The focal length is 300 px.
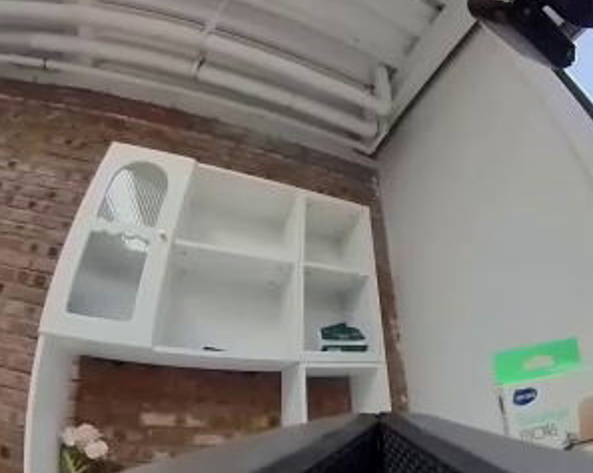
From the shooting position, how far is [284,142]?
71.38 inches

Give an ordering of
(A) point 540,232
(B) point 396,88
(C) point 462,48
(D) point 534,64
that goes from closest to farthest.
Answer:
(A) point 540,232, (D) point 534,64, (C) point 462,48, (B) point 396,88

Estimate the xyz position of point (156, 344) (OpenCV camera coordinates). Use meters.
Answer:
(-0.396, 0.287, 0.809)

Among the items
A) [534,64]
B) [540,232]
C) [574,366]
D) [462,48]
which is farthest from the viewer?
[462,48]

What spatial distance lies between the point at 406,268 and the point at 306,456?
1.474 metres

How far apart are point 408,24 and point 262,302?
66.04 inches

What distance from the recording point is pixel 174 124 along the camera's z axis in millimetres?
1616

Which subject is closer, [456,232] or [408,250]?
[456,232]

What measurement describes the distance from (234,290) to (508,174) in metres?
1.141

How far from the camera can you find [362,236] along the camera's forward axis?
1249 millimetres

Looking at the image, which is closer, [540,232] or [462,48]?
[540,232]

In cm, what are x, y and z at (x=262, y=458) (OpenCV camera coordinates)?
(-1.2, 5.7, 6.9)

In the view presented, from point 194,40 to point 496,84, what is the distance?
1382 mm

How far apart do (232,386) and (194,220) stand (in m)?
0.669

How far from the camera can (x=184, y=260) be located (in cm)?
103.9

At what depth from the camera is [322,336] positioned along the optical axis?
94.7 cm

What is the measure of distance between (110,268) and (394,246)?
129.9 cm

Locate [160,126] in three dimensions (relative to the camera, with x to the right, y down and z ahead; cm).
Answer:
(-73.1, -57.5, 158.0)

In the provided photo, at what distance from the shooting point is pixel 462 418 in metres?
0.887

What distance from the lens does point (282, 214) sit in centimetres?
133.5

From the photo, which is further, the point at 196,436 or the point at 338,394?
the point at 338,394

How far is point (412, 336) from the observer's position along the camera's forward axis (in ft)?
4.178

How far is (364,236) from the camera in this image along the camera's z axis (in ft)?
4.049
